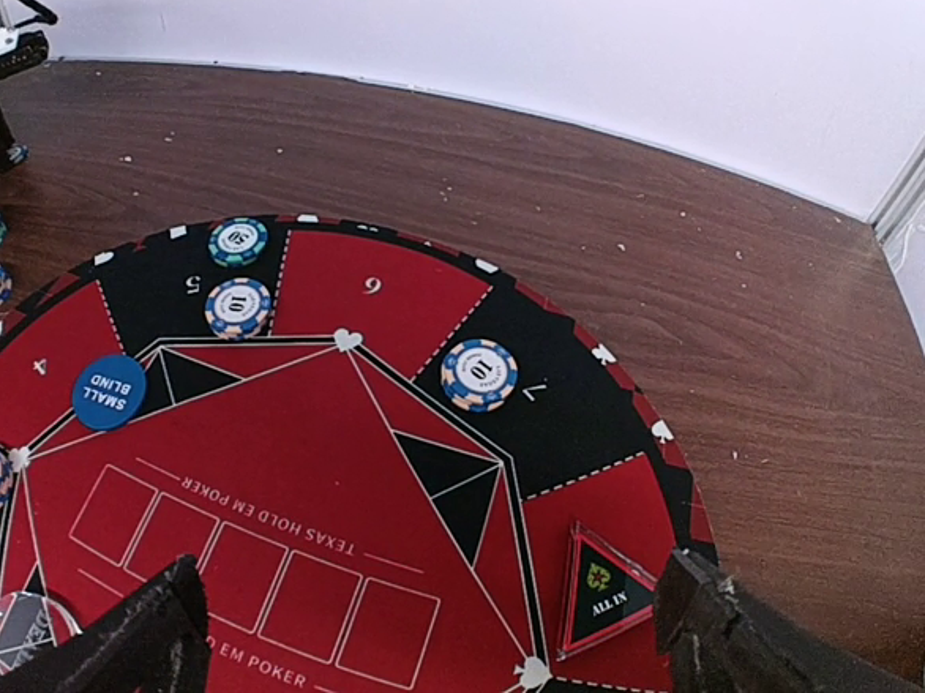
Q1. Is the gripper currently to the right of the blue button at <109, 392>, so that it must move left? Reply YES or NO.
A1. YES

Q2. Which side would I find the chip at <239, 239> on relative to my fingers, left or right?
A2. left

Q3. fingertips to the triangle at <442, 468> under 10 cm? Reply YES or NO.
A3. NO

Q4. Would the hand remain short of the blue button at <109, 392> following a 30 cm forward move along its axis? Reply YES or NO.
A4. NO

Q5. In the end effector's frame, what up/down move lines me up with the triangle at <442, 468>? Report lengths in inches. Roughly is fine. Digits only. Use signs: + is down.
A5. 4

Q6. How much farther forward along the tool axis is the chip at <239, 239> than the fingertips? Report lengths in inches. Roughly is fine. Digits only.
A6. 11

